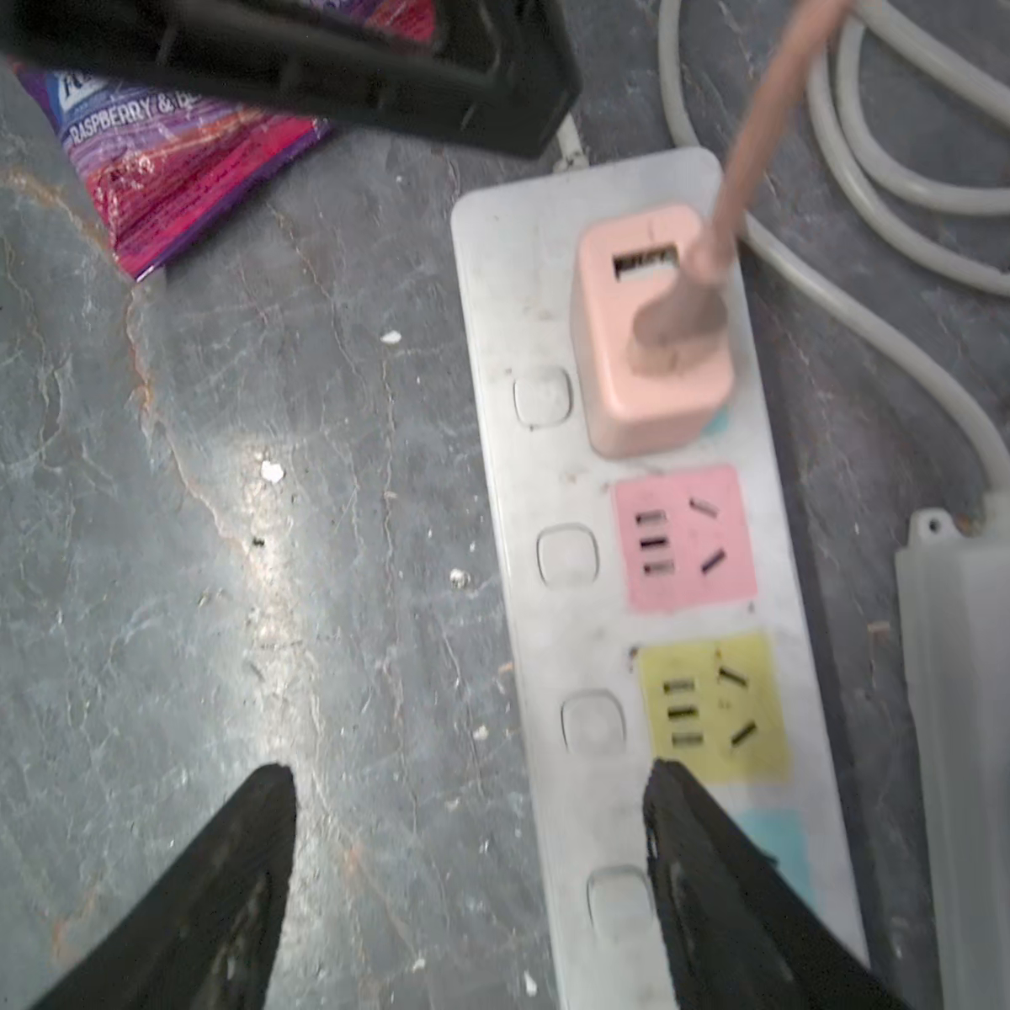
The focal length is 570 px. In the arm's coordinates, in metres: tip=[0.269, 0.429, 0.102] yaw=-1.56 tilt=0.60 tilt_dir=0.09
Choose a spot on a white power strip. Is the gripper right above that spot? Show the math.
White power strip: at (1009, 604)
Going straight down, the gripper lands at: (490, 696)
Gap right in the picture: about 0.135 m
Gap up in the picture: about 0.030 m
Picture right, in the arm's axes = (cos(yaw), sin(yaw)) = (cos(-1.56), sin(-1.56)) = (0.011, -1.000)
Picture up, in the arm's axes = (-sin(yaw), cos(yaw)) = (1.000, 0.011)
Move = gap right * picture right + gap up * picture up = 0.135 * (0.011, -1.000) + 0.030 * (1.000, 0.011) = (0.031, -0.135) m
Target = tip + move = (0.269, 0.429) + (0.031, -0.135) = (0.300, 0.294) m
Length of the move = sqrt(0.031^2 + (-0.135)^2) = 0.139 m
Lined up (within 0.02 m)? 0.139 >= 0.02, so no
